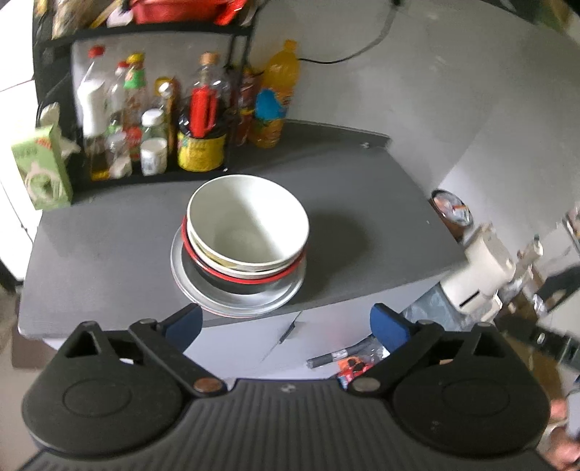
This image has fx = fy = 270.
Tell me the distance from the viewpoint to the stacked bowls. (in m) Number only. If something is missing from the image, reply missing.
0.405
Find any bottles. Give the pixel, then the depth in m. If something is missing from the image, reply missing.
(152, 120), 0.413 meters
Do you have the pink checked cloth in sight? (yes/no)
no
